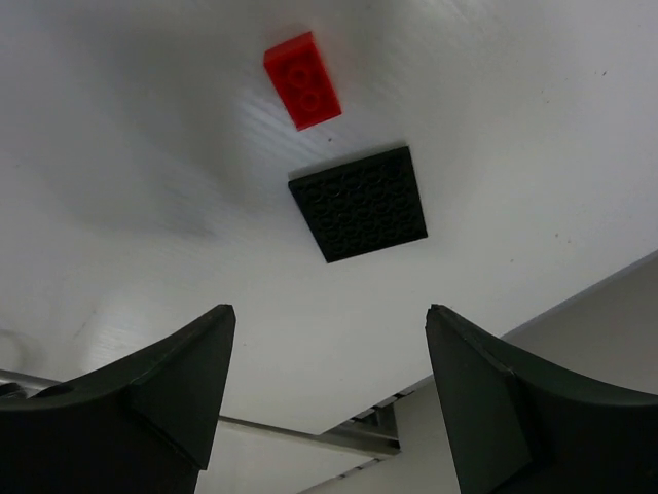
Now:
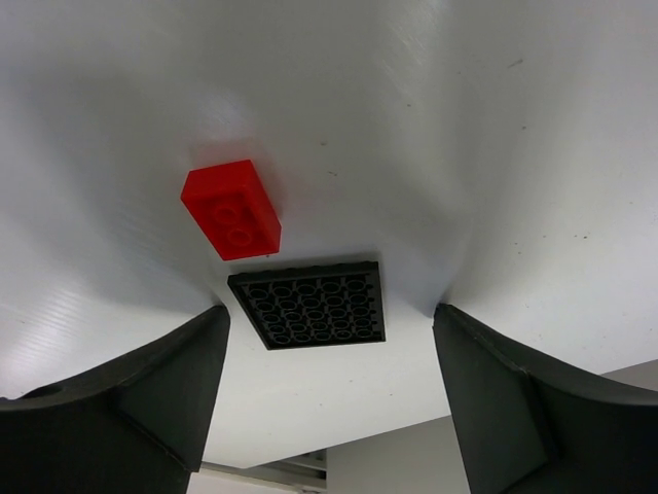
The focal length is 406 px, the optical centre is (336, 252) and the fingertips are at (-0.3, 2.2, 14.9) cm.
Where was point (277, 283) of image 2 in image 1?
[328, 181]
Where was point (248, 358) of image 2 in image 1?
[312, 277]
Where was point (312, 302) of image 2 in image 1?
[358, 198]
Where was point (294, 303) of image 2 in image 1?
[344, 201]
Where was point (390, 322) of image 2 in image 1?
[428, 214]
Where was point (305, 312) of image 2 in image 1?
[354, 211]
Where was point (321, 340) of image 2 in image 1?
[371, 243]
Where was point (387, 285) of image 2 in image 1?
[420, 173]
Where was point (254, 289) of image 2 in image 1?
[310, 190]
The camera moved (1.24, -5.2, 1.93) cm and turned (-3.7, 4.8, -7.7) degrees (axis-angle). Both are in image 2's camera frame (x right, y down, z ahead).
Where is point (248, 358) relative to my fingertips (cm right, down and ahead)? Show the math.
Match in image 1: (312, 277)
Lens distortion: small
Corrected for the turn = (312, 277) rotated by (3.7, -4.8, 7.7) degrees = (276, 245)
Shift in y = 245 - 358 = -113 px
Pixels from centre = 245 - 252 = -7 px
Depth = (focal length * move down - pixels from centre * move ahead) / shift = (406 * (-5.2) - (-7) * 1.93) / (-113) = (-2111.2 - (-13.51)) / (-113) = -2097.69 / (-113) = 18.6 cm
Right of the camera = (x - centre x) * depth / focal length = (248 - 336) * 18.6 / 406 = -4.0 cm
Down from the camera = (y - centre y) * depth / focal length = (358 - 252) * 18.6 / 406 = 4.9 cm
Offset = (right, down, depth) - fingertips = (-4.0, 4.9, 18.6) - (-0.3, 2.2, 14.9) = (-3.7, 2.7, 3.7) cm
Between the fingers? no
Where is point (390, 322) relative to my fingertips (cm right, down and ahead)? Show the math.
Match in image 1: (428, 214)
Lens distortion: small
Corrected for the turn = (428, 214) rotated by (3.7, -4.8, 7.7) degrees = (399, 199)
Shift in y = 199 - 322 = -123 px
Pixels from centre = 199 - 252 = -53 px
Depth = (focal length * move down - pixels from centre * move ahead) / shift = (406 * (-5.2) - (-53) * 1.93) / (-123) = (-2111.2 - (-102.29)) / (-123) = -2008.91 / (-123) = 16.3 cm
Right of the camera = (x - centre x) * depth / focal length = (390 - 336) * 16.3 / 406 = 2.2 cm
Down from the camera = (y - centre y) * depth / focal length = (322 - 252) * 16.3 / 406 = 2.8 cm
Offset = (right, down, depth) - fingertips = (2.2, 2.8, 16.3) - (-0.3, 2.2, 14.9) = (2.5, 0.6, 1.4) cm
Between the fingers? maybe
